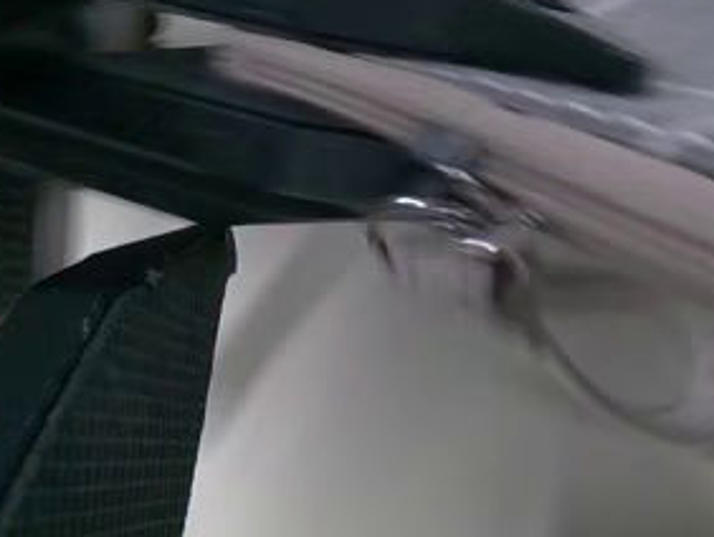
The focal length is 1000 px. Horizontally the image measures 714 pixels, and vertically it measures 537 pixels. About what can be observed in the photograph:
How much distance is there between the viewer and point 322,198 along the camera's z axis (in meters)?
0.088

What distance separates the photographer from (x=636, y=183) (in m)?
0.068

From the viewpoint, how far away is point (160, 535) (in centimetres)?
8.2

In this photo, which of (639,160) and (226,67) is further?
(226,67)

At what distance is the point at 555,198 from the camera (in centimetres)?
7.4

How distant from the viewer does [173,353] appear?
8.5cm

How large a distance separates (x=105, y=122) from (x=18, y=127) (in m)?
0.012

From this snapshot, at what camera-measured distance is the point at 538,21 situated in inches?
3.03

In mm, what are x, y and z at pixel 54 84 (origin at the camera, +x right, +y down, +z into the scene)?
(-31, -19, 107)

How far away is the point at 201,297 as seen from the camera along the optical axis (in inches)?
3.35

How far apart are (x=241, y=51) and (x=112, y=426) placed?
3.8cm

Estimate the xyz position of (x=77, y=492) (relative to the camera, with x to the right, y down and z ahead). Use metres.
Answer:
(-0.018, 0.015, 0.070)

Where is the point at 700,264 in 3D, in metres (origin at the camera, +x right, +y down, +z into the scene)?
(0.023, 0.000, 0.065)

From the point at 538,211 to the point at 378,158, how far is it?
0.017 meters

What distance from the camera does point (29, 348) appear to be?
0.074 metres

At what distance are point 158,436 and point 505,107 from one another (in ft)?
0.122

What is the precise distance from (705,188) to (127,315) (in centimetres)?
4.3

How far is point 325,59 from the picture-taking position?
87 mm
